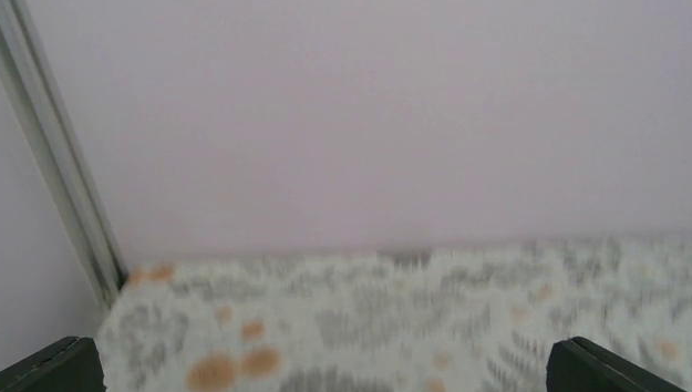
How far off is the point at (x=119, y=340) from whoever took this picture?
Approximately 42.0 cm.
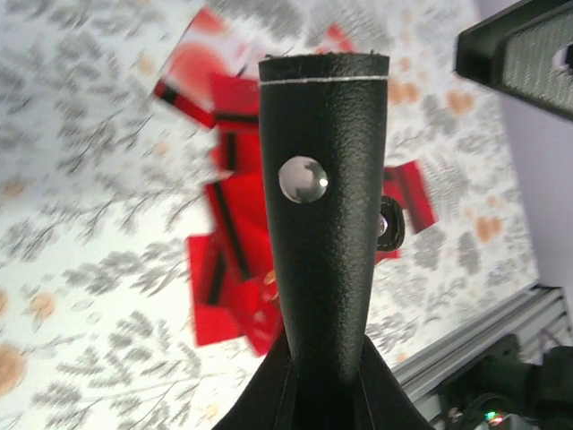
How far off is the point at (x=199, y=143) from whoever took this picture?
Approximately 32.6 cm.
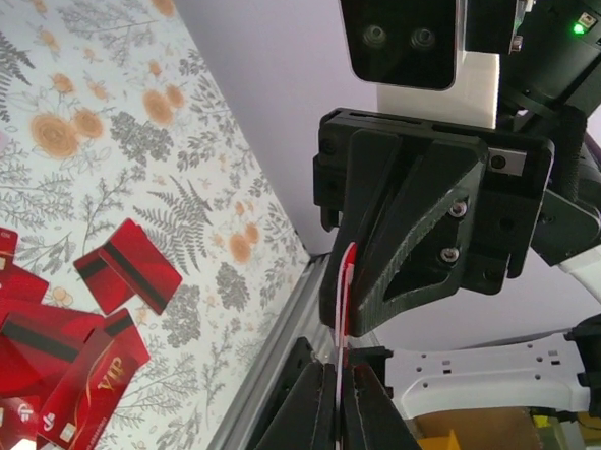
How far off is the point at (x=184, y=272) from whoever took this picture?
Approximately 47.8 cm.
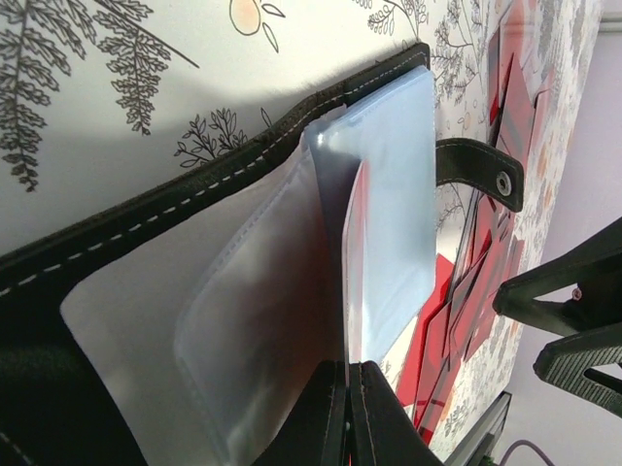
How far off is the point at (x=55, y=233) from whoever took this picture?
Approximately 6.5 cm.
